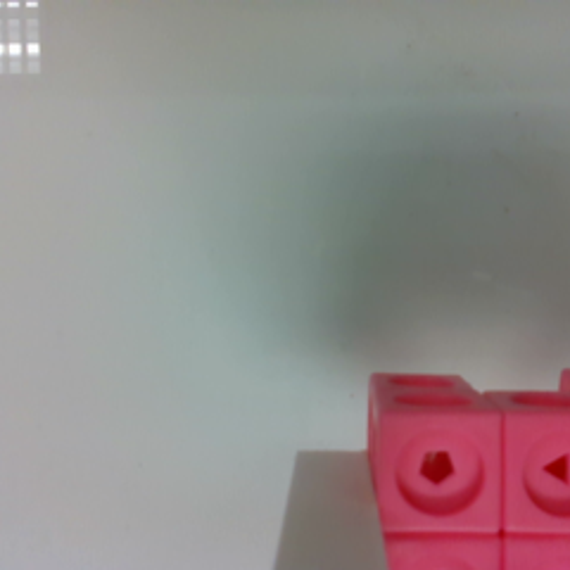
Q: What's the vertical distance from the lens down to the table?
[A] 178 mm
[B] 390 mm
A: A
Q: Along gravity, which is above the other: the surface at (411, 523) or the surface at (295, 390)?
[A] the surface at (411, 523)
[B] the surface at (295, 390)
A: A
